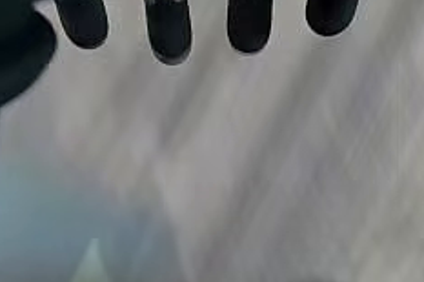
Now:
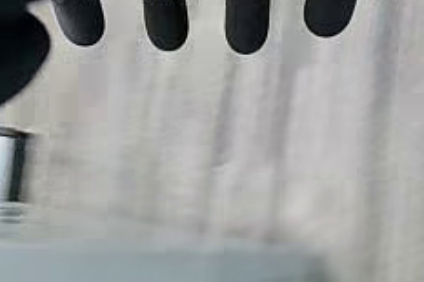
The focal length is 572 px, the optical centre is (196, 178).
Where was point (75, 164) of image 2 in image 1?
out of view
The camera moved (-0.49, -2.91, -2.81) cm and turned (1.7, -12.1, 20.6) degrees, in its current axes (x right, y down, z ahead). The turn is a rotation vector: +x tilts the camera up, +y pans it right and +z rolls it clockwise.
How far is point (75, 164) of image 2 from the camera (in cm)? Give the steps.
Same point in image 1: out of view, so can't triangulate
Depth: about 94.5 cm
